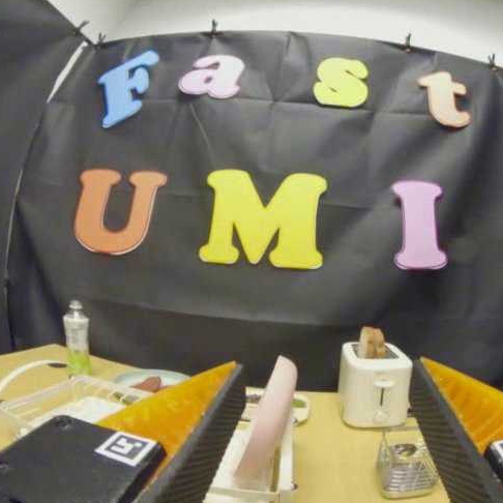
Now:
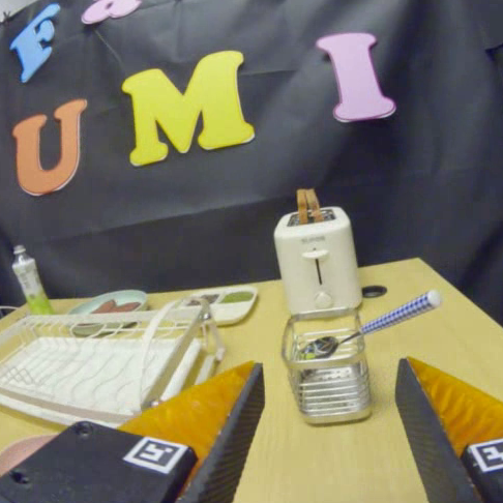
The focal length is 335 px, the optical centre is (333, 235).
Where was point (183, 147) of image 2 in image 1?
[254, 258]
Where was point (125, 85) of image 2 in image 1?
[210, 178]
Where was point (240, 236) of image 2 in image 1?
[289, 351]
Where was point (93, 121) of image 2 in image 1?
[169, 200]
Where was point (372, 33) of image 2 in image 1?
[439, 184]
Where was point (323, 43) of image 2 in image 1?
[397, 188]
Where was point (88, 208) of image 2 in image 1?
[142, 283]
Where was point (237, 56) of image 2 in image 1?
[321, 183]
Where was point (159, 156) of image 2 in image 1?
[229, 259]
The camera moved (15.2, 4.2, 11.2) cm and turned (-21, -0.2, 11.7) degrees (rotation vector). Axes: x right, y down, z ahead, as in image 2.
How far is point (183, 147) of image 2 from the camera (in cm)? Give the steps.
Same point in image 1: (254, 258)
Lens distortion: too large to triangulate
Estimated depth ≈ 76.1 cm
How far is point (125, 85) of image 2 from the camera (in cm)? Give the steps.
Same point in image 1: (210, 178)
Lens distortion: too large to triangulate
Estimated depth ≈ 70.2 cm
